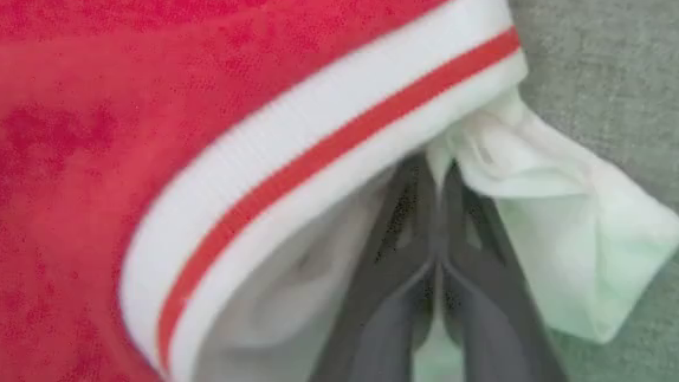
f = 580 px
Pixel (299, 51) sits 3 inches from the camera.
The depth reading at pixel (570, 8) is 4 inches.
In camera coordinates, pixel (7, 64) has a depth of 4 inches.
